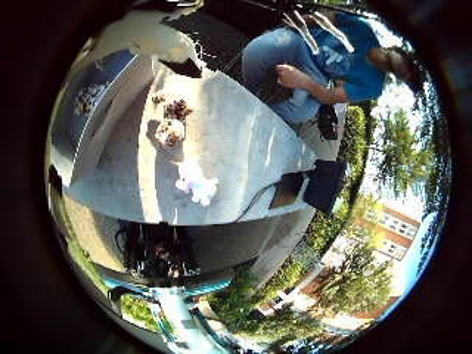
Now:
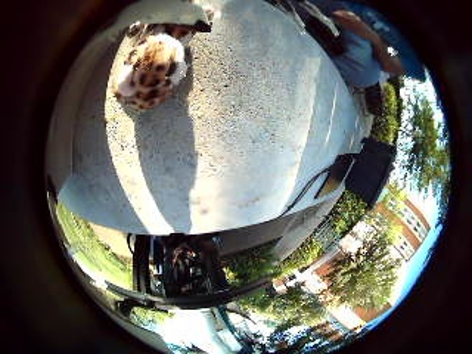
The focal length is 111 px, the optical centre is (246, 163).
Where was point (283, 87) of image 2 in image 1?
[230, 136]
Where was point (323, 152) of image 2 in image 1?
[266, 172]
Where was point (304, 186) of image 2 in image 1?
[254, 196]
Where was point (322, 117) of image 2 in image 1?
[260, 149]
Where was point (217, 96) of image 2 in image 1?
[195, 143]
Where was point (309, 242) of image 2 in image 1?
[289, 263]
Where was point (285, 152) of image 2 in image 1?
[233, 171]
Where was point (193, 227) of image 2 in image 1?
[175, 218]
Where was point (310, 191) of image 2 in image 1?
[262, 201]
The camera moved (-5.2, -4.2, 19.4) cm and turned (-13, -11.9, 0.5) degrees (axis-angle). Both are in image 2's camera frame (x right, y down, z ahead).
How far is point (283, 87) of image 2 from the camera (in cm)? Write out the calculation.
Match in image 1: (230, 136)
Lens distortion: too large to triangulate
Depth by eye ≈ 17.8 cm
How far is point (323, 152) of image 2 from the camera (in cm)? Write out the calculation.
Match in image 1: (266, 172)
Lens distortion: too large to triangulate
Depth by eye ≈ 33.6 cm
